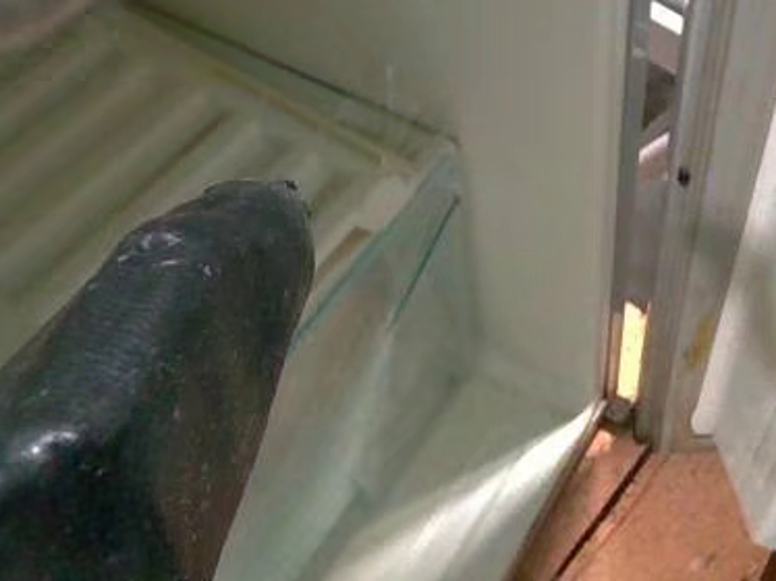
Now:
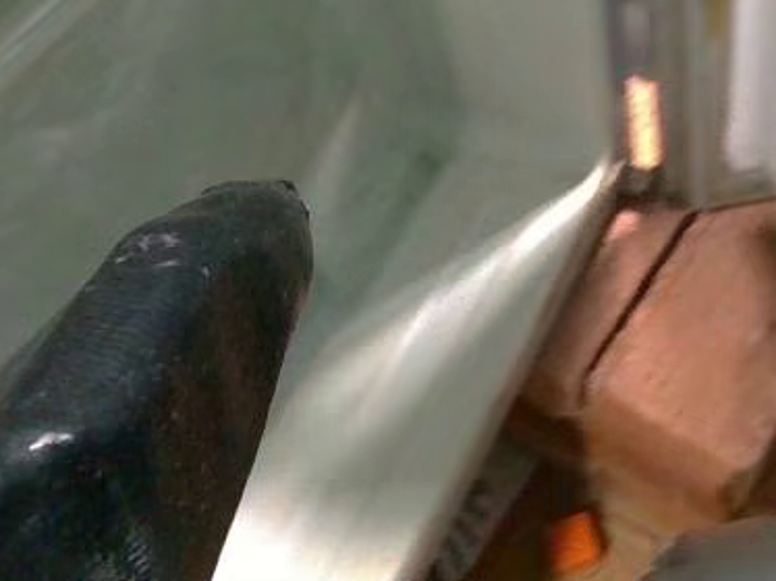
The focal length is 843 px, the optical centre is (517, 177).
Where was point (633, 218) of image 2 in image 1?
[608, 438]
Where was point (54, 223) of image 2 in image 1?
hidden
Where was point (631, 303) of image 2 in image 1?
[598, 518]
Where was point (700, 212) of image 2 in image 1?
[664, 446]
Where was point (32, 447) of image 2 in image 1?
on the gripper
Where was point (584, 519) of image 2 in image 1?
out of view
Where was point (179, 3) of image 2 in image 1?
[307, 348]
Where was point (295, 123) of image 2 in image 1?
[363, 386]
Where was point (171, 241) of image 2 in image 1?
on the gripper
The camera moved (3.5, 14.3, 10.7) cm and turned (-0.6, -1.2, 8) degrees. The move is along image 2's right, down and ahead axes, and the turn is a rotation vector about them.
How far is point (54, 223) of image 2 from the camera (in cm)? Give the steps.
Match in image 1: hidden, so can't triangulate
Estimated depth ≈ 26.2 cm
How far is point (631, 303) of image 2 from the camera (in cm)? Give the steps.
Match in image 1: (598, 518)
Lens distortion: small
With the camera's turn undone = (598, 518) rotated by (0.6, 1.2, -8) degrees = (661, 493)
Disparity in y = 493 − 303 = 190 px
Pixels from centre = 493 − 177 = 316 px
Depth = (focal length × move down − pixels from centre × move ahead) ÷ disparity = (843 × 14.3 − 316 × 10.7) ÷ 190 = (12054.9 − 3381.2) ÷ 190 = 8673.7 ÷ 190 = 45.7 cm
